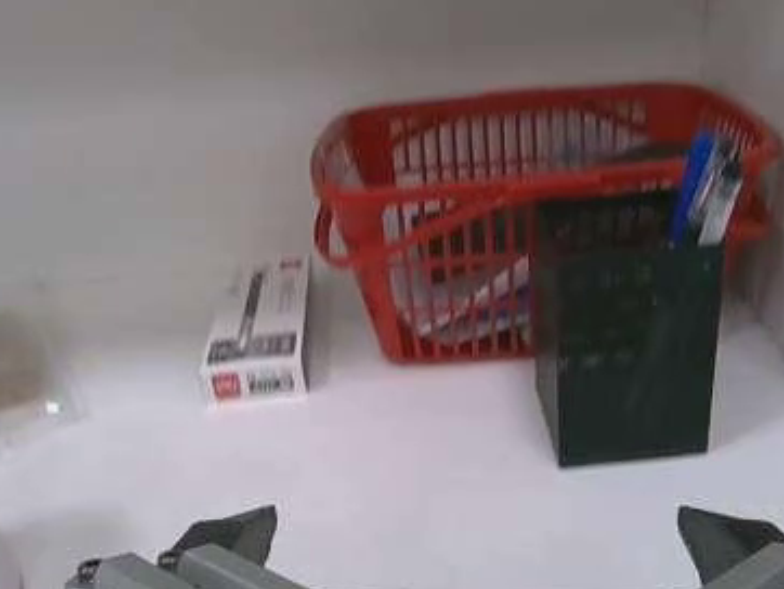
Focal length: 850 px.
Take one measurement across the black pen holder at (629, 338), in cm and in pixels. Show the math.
Actual size ≈ 12.5 cm
Opposite edges: (623, 199), (635, 458)
Size in the image = √((635 - 623)² + (458 - 199)²) = 259 px
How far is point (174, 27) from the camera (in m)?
0.556
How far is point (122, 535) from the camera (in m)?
0.388
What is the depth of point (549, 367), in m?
0.401
